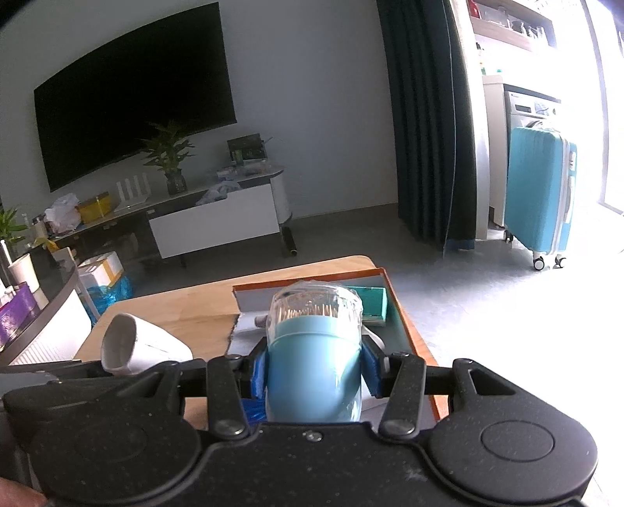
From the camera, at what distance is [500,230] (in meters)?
1.40

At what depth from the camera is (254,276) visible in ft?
1.74

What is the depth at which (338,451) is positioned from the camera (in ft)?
0.17

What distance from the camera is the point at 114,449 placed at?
4.1 cm

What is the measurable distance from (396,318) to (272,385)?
0.23 meters

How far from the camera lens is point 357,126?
4.806ft

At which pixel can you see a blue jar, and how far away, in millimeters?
(312, 362), 106 millimeters

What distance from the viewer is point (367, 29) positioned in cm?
116.9

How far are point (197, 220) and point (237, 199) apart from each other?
205 millimetres

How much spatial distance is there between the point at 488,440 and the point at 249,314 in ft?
1.32

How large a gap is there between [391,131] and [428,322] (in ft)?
3.74

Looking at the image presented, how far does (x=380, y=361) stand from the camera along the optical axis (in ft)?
0.34

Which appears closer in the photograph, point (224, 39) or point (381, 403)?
point (381, 403)

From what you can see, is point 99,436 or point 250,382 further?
point 250,382

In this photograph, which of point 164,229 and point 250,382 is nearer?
point 250,382

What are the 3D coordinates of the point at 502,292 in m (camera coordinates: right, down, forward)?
(0.715, 0.071, 0.942)

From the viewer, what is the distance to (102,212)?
1.32 m

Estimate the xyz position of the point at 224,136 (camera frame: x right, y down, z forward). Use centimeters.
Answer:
(-49.4, -75.2, 142.0)
